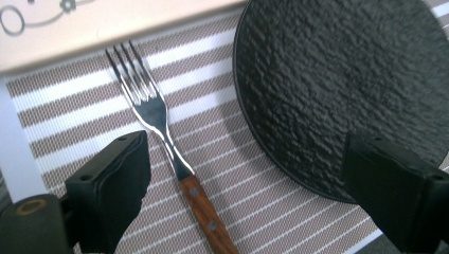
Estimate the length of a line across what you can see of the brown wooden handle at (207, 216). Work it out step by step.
Physical span ≈ 1.3 cm
Endpoints: (199, 221), (216, 212)
Span in the image = sqrt((216 - 199)^2 + (221 - 212)^2) = 19 px
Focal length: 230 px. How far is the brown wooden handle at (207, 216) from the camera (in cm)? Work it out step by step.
Depth = focal length * physical span / span in the image = 230 * 1.3 / 19 = 15.7 cm
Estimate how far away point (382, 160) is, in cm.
7.3
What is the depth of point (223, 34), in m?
0.195
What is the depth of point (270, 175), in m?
0.185
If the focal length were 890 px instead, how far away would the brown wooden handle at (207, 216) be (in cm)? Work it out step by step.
Depth = focal length * physical span / span in the image = 890 * 1.3 / 19 = 60.9 cm
